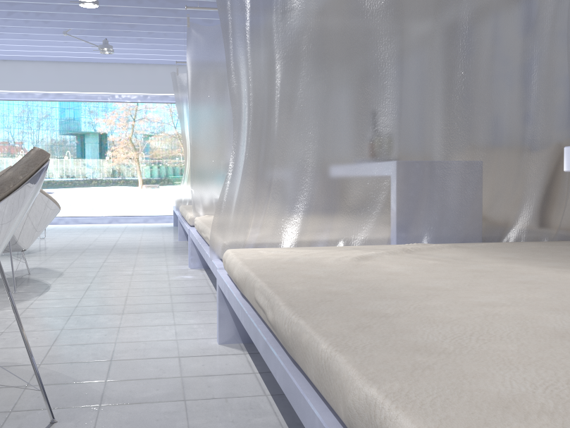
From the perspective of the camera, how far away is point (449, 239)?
277 centimetres

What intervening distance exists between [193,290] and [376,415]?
309cm

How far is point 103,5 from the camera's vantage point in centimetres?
627

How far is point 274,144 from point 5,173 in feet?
4.14

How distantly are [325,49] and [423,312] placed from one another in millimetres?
1638

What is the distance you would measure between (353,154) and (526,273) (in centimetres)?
111

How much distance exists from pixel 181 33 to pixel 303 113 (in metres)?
5.68

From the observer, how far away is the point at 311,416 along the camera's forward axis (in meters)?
1.02

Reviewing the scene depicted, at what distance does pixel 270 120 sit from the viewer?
2615 millimetres

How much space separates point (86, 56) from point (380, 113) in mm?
7275

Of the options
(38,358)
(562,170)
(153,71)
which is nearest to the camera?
(38,358)

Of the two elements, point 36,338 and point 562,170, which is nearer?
point 36,338

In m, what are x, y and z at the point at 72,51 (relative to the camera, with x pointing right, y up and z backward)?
(-2.94, 2.26, -8.53)

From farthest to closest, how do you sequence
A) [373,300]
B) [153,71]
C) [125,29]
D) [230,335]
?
[153,71] → [125,29] → [230,335] → [373,300]

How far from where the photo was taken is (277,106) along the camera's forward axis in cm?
261

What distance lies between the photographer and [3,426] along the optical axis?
1.69 meters

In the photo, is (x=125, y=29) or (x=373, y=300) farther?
(x=125, y=29)

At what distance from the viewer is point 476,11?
2741mm

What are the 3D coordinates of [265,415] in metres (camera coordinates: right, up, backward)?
(-0.05, -0.57, -1.78)

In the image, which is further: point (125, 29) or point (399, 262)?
point (125, 29)

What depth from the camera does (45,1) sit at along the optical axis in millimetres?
6148

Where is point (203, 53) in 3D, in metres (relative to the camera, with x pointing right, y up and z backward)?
(-0.62, 1.21, -4.68)

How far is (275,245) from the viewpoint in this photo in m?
2.63
